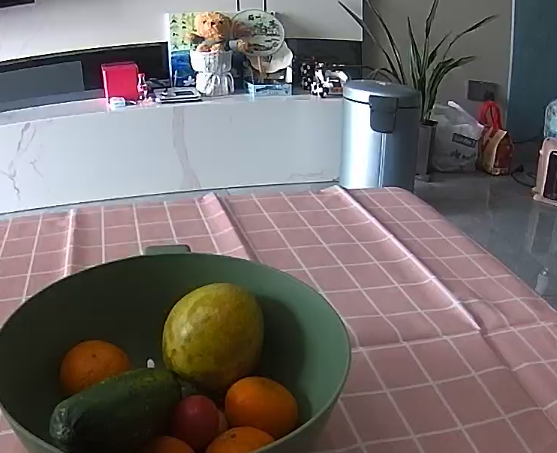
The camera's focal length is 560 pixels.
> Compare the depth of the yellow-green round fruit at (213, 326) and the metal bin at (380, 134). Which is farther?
the metal bin
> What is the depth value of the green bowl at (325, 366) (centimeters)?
31.8 cm
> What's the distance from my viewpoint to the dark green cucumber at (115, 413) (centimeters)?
22.6 cm
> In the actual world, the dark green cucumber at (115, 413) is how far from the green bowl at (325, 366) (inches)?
5.3 in
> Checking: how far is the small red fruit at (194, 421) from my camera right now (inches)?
11.3 in
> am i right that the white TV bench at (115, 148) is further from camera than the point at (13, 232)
yes
